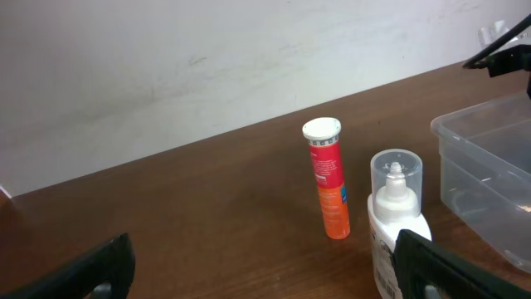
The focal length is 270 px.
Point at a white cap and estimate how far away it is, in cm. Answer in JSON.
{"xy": [322, 129], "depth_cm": 24.1}
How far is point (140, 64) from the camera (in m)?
0.538
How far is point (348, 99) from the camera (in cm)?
62.4
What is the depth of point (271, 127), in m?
0.595
